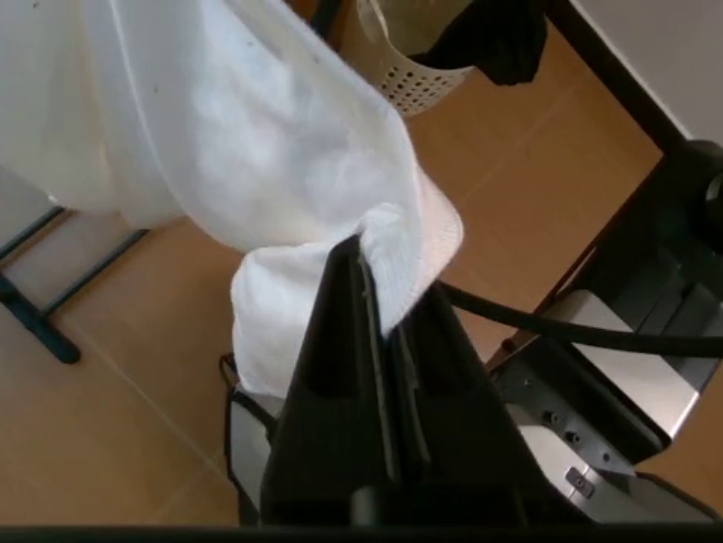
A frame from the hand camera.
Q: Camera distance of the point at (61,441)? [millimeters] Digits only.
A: 1029
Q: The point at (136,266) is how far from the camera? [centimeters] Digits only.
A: 112.9
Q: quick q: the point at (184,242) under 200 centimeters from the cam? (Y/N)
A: Y
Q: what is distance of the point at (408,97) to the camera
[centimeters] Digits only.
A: 120.1
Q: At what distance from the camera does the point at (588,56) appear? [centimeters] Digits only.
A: 159.8
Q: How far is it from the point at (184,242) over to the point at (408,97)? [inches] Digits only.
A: 25.6
